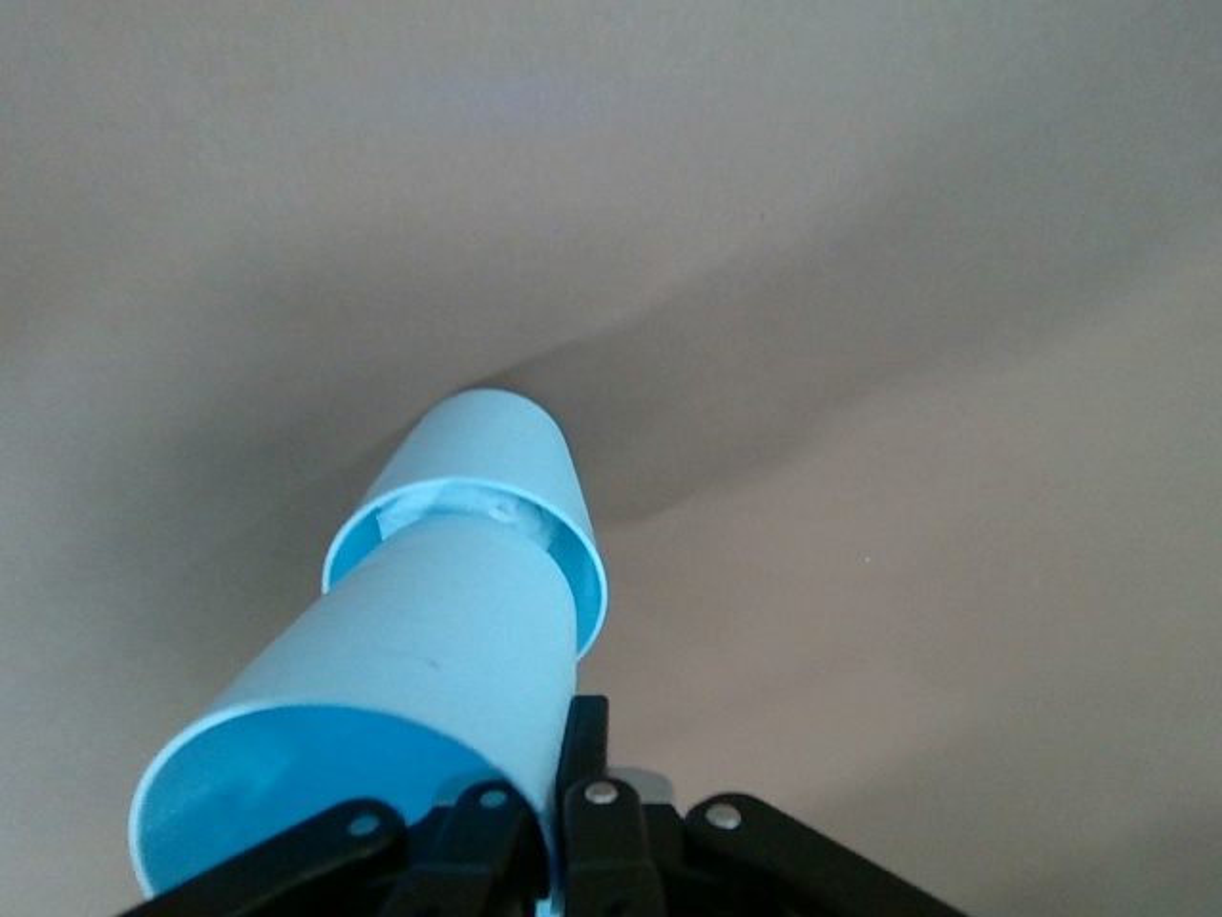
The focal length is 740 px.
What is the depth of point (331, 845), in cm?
10.3
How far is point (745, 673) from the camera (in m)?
0.325
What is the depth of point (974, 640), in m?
0.324
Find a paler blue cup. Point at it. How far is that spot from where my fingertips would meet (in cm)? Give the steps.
Where the fingertips would meet: pixel (567, 730), depth ≈ 16.4 cm
Paler blue cup: pixel (426, 679), depth ≈ 11.5 cm
Ahead = object depth - fingertip depth = 11.5 - 16.4 = -4.9 cm
Right of the fingertips ≈ -1.9 cm
Down from the fingertips ≈ -2.6 cm
Total distance = √(ahead² + right² + down²) = √((-4.9)² + (-1.9)² + (-2.6)²) = 5.9 cm
